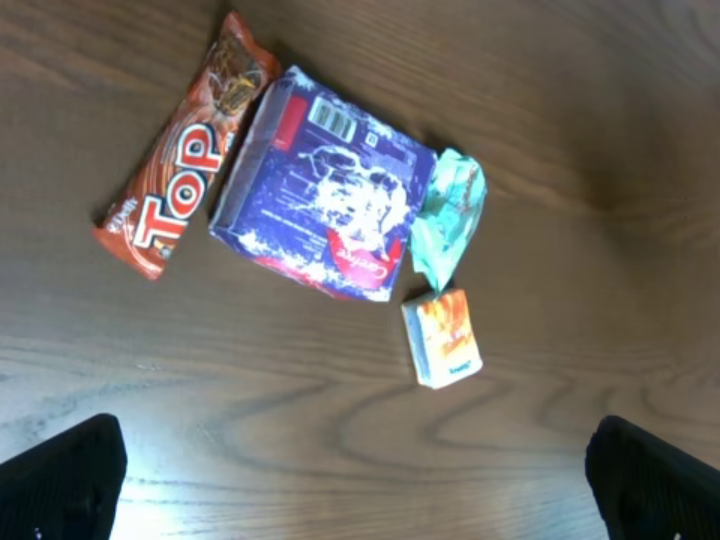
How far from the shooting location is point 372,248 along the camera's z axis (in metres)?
0.34

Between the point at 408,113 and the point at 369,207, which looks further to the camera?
the point at 408,113

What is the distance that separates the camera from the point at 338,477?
400 millimetres

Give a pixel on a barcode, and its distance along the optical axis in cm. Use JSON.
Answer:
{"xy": [344, 122], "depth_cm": 32.3}

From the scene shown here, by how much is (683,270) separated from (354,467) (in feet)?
1.59

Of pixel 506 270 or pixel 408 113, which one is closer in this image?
pixel 408 113

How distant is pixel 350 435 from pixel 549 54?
412mm

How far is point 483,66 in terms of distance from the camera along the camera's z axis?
0.45 metres

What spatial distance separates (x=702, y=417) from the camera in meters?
0.64

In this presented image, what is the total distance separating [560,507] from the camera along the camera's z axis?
0.52m

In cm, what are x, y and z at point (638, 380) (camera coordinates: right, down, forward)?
(32.9, 13.0, 57.5)

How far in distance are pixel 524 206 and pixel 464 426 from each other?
0.22 m

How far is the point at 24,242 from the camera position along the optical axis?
29.3cm

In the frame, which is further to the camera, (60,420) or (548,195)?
(548,195)

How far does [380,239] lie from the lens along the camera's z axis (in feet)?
1.11

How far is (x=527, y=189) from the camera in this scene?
479mm

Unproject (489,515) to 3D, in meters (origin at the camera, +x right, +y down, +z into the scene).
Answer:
(0.127, 0.241, 0.477)

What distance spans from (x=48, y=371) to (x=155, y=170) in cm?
14.3
